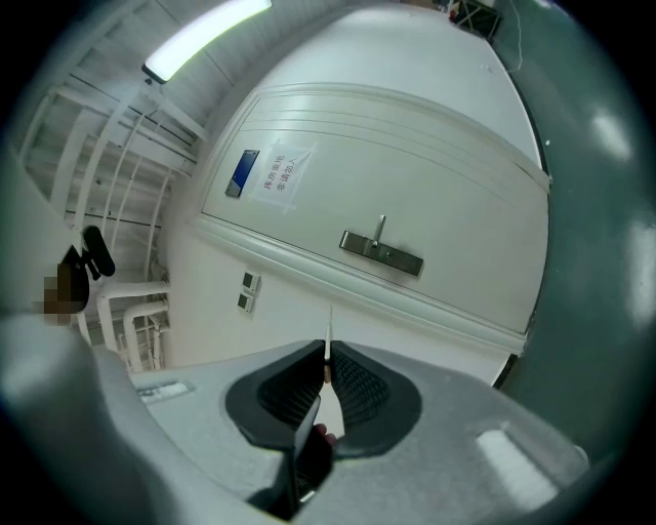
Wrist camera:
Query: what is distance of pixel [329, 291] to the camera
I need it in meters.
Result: 0.60 m
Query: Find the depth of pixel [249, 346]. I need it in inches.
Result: 27 in
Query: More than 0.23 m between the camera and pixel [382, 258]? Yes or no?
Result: yes
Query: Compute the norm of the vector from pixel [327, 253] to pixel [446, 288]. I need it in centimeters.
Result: 50 cm
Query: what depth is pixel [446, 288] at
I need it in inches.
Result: 21 in
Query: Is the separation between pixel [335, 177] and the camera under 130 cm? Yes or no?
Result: yes
